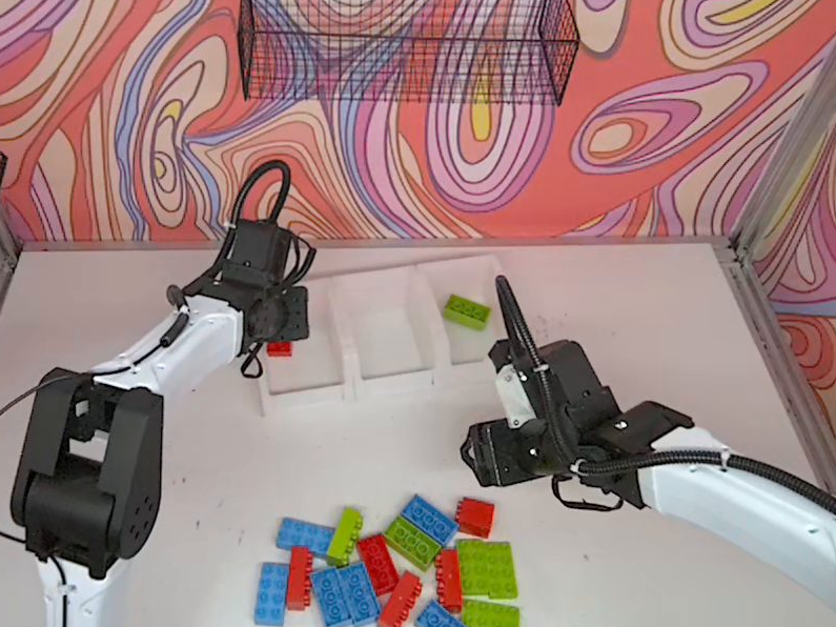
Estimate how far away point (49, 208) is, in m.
1.231
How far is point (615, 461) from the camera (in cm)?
63.2
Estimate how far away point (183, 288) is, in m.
0.748
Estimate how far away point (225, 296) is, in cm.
74.4
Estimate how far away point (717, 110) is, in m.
1.114
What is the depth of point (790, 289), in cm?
118.5
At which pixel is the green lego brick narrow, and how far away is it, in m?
(350, 520), 0.910 m
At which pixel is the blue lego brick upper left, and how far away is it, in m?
(315, 538), 0.908 m
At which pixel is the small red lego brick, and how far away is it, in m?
(472, 516), 0.928 m
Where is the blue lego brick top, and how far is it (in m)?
(434, 523), 0.918 m
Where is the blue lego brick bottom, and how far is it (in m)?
(435, 623), 0.847 m
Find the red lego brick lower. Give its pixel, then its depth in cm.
(395, 605), 84.8 cm
